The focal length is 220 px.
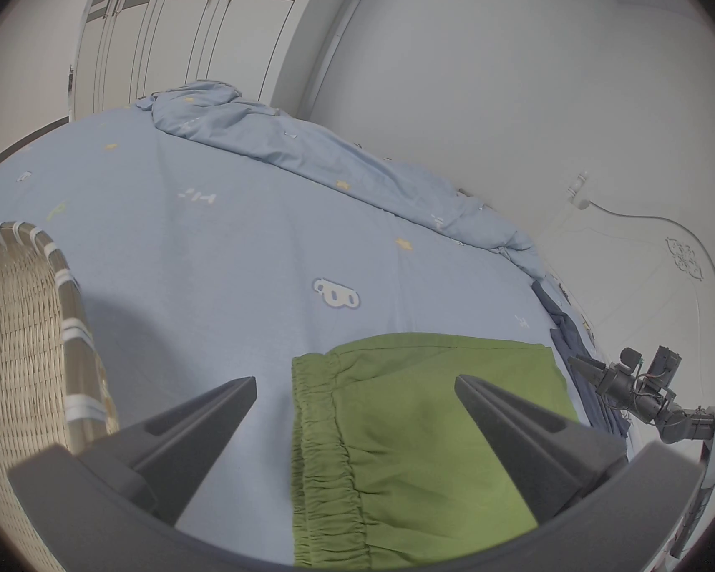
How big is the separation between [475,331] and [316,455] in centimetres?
26.5

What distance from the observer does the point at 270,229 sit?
24.3 cm

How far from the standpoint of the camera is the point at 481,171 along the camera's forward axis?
1.28 meters

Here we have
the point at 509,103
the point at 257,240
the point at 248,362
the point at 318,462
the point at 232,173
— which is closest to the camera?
the point at 318,462

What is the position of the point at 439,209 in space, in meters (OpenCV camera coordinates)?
(0.200, -0.185, 0.489)

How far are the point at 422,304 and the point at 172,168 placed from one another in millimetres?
419

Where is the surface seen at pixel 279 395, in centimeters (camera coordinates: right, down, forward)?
(-5.3, 7.5, 13.4)

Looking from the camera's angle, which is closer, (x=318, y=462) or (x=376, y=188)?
(x=318, y=462)

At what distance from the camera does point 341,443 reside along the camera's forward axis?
0.11m

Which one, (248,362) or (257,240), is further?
(257,240)

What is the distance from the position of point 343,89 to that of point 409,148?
55.0 cm

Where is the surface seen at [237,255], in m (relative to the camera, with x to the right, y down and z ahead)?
(-0.119, -0.030, 0.196)

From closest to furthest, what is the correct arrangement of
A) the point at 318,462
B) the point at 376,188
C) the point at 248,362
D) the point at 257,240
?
the point at 318,462 < the point at 248,362 < the point at 257,240 < the point at 376,188

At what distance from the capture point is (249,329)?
0.15 meters

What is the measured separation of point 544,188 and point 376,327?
1.56 m

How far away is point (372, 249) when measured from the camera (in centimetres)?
30.8

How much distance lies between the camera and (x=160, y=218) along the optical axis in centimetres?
17.6

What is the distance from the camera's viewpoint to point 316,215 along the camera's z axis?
0.31m

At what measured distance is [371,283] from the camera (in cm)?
25.6

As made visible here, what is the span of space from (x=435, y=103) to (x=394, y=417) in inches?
60.61

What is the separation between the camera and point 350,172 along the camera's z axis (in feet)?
1.41

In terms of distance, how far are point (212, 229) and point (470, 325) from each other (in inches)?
13.86

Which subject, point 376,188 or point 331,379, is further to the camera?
point 376,188
